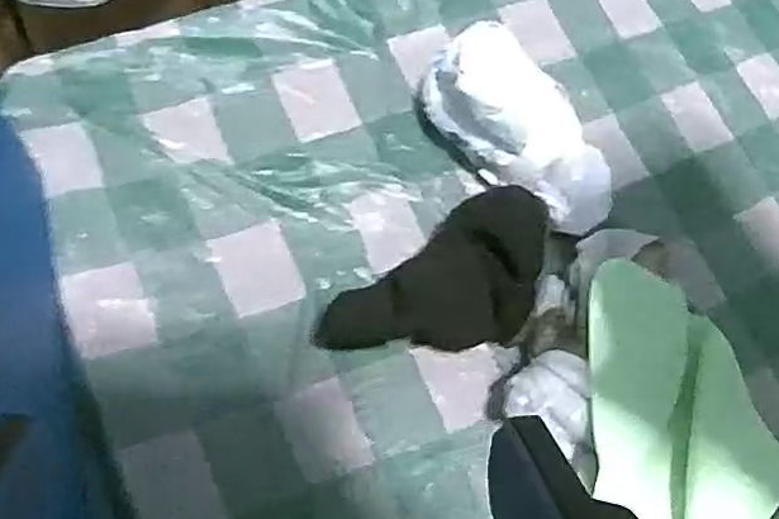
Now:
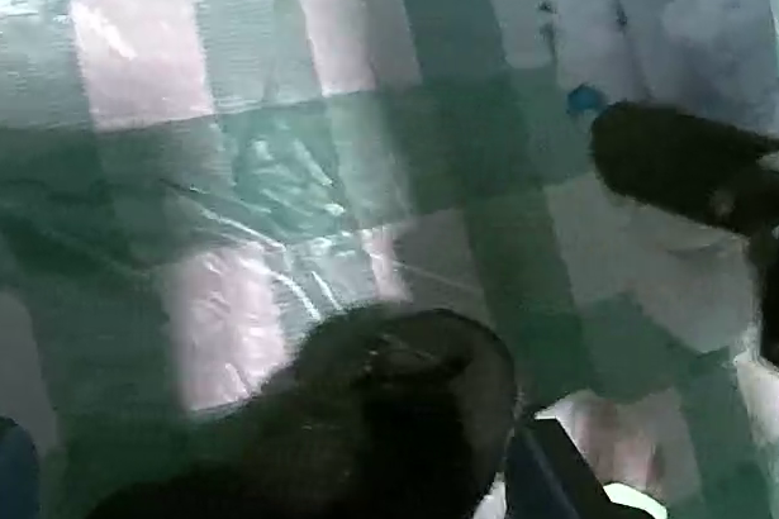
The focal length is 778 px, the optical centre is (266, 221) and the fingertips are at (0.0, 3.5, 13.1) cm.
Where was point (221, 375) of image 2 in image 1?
[389, 253]
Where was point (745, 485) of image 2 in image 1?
[767, 297]
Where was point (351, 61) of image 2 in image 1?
[431, 83]
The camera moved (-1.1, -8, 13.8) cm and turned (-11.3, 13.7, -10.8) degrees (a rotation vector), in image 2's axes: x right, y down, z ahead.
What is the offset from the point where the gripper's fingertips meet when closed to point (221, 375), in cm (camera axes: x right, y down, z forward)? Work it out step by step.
Match in image 1: (389, 253)
Lens distortion: small
Without the rotation = (389, 253) rotated by (11.3, -13.7, 10.8) degrees = (209, 104)
Disparity in y = 104 − 375 = -271 px
Pixels from centre = 104 − 221 = -117 px
Depth = (focal length × move down − pixels from centre × move ahead) / disparity = (778 × (-8) − (-117) × 13.8) / (-271) = (-6224 − (-1614.6)) / (-271) = -4609.4 / (-271) = 17.0 cm
Right of the camera = (x − centre x) × depth / focal length = (221 − 266) × 17.0 / 778 = -1.0 cm
Down from the camera = (y − centre y) × depth / focal length = (375 − 221) × 17.0 / 778 = 3.4 cm
From the fingertips = (right, down, depth) − fingertips = (-1.0, 3.4, 17.0) − (0.0, 3.5, 13.1) = (-1.0, -0.1, 3.9) cm
Would closing now pinch that exact spot? no
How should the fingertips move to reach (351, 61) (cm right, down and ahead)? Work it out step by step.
Match in image 1: (431, 83)
Lens distortion: small
Without the rotation = (431, 83) rotated by (11.3, -13.7, 10.8) degrees = (285, -60)
Disparity in y = -60 − 61 = -121 px
Pixels from centre = -60 − 221 = -281 px
Depth = (focal length × move down − pixels from centre × move ahead) / disparity = (778 × (-8) − (-281) × 13.8) / (-121) = (-6224 − (-3877.8)) / (-121) = -2346.2 / (-121) = 19.4 cm
Right of the camera ≈ 2.2 cm
Down from the camera ≈ -4.1 cm
From the fingertips = (right, down, depth) − fingertips = (2.2, -4.1, 19.4) − (0.0, 3.5, 13.1) = (2.2, -7.6, 6.3) cm
Would closing now pinch that exact spot? no
